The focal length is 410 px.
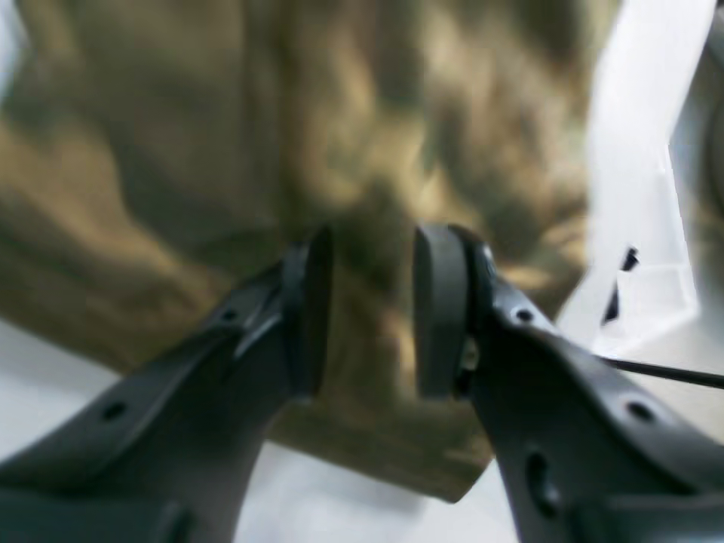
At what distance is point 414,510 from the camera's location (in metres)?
0.178

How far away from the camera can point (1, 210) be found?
97 mm

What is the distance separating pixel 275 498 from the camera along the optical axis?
156 millimetres

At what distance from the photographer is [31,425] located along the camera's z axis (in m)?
0.123

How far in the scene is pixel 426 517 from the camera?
0.180 metres

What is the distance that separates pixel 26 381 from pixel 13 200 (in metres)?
0.057

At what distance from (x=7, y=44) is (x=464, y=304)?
0.459 feet

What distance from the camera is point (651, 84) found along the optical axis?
0.222m

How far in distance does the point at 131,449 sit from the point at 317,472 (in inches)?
4.82

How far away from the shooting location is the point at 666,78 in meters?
0.226

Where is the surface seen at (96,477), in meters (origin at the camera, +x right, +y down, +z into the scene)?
(-0.032, 0.025, 0.050)

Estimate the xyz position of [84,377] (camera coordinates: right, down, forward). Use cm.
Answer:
(-8.3, 3.2, 12.7)

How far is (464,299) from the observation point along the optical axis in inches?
3.44

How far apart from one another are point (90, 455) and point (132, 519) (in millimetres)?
16
